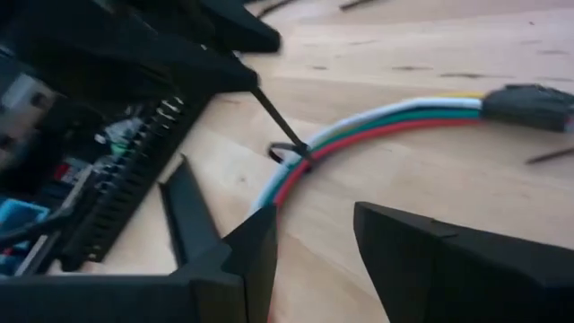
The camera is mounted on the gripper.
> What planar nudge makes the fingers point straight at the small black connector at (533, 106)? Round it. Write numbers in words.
Right by ten centimetres and up by three centimetres
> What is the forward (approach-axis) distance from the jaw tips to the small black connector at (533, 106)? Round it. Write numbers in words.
Four centimetres
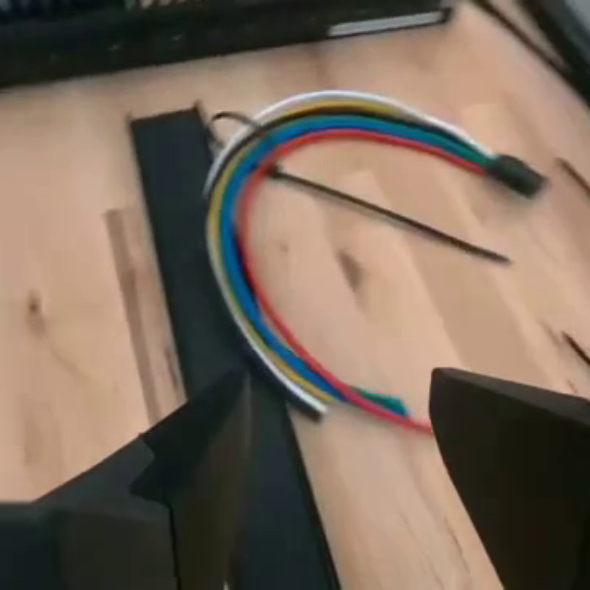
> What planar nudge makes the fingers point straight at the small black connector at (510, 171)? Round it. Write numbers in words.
Right by thirteen centimetres and up by one centimetre
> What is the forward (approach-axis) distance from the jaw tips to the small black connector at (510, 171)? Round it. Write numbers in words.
Twenty-six centimetres
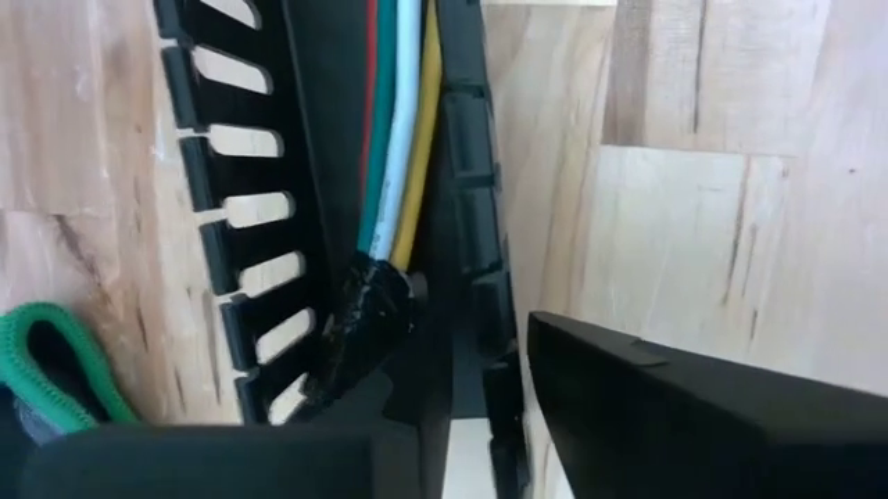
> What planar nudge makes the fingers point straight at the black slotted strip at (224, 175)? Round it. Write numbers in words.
Left by five centimetres and up by four centimetres
